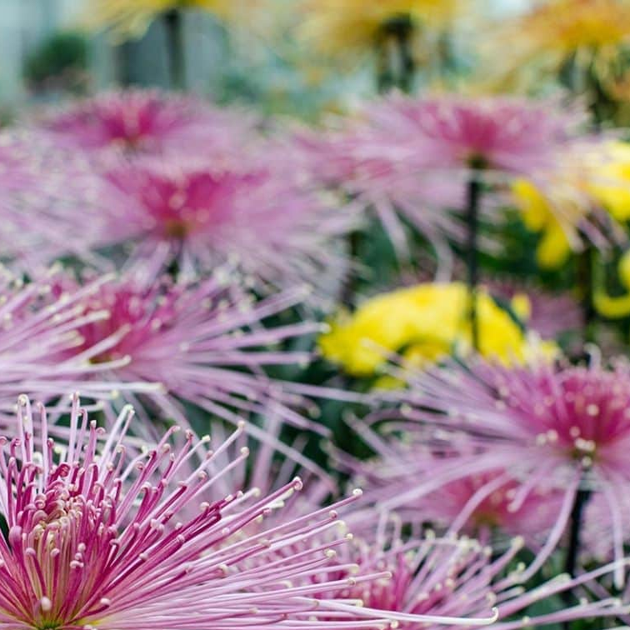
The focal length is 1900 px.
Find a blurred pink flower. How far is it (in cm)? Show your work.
Position in the image: (224, 222)
Opposite edges: (108, 205), (344, 232)
Size in pixels = √((344 - 108)² + (232 - 205)²) = 238 px
Physical size ≈ 17.5 cm
Depth = focal length × physical size / size in pixels = 1900 × 17.5 / 238 = 139.7 cm
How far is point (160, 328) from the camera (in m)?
1.17
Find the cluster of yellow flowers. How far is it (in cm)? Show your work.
Position in the image: (421, 329)
Opposite edges: (322, 337), (517, 322)
Size in pixels = √((517 - 322)² + (337 - 322)²) = 196 px
Physical size ≈ 15.0 cm
Depth = focal length × physical size / size in pixels = 1900 × 15.0 / 196 = 145.4 cm
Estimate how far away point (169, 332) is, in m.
1.16
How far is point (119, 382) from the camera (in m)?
1.13
